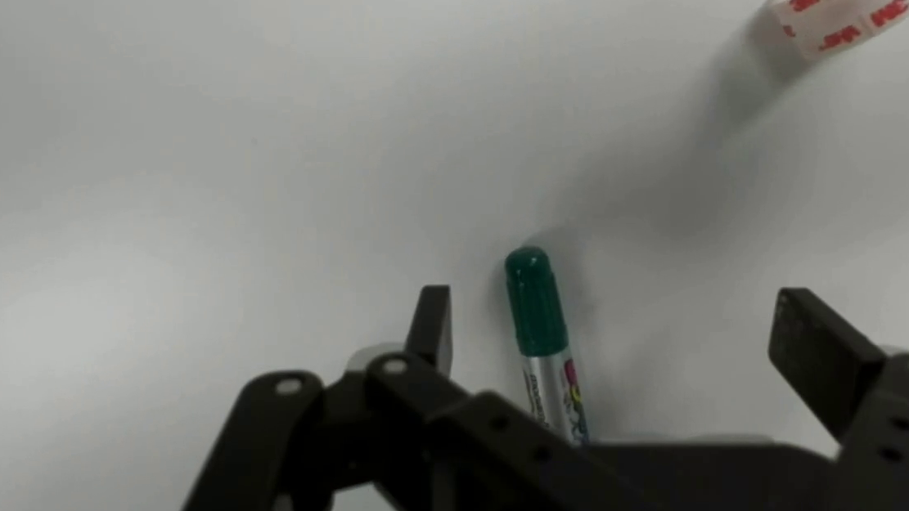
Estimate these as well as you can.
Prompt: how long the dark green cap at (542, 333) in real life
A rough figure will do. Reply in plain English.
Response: around 36 millimeters

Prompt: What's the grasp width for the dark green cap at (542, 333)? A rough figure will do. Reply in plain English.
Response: Close to 16 millimeters.

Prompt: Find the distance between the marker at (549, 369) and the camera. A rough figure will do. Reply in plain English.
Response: It's about 197 millimeters away.

